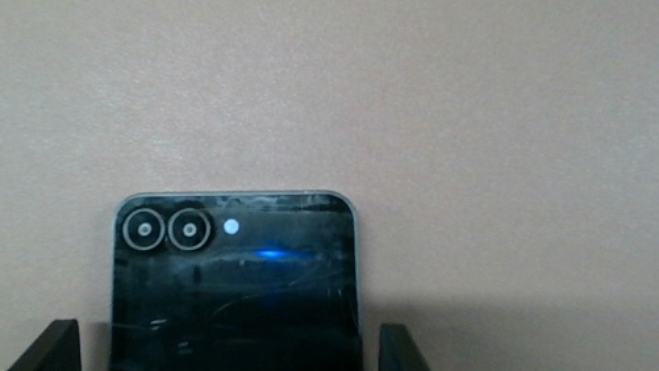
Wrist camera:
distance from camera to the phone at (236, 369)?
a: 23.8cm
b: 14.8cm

b

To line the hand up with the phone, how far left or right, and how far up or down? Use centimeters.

right: 0.1cm, then down: 0.2cm

